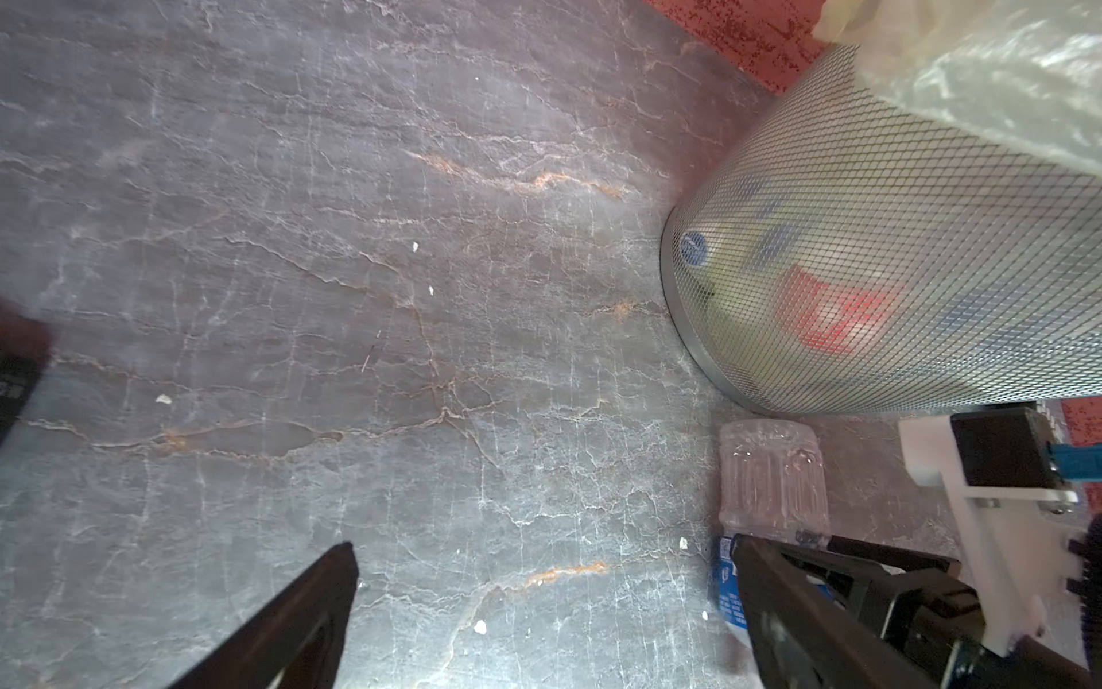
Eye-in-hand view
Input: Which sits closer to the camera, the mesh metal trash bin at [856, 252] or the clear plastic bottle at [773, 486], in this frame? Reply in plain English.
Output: It looks like the mesh metal trash bin is nearer.
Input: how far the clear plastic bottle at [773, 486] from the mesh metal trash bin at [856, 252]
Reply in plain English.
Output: 0.156 m or so.
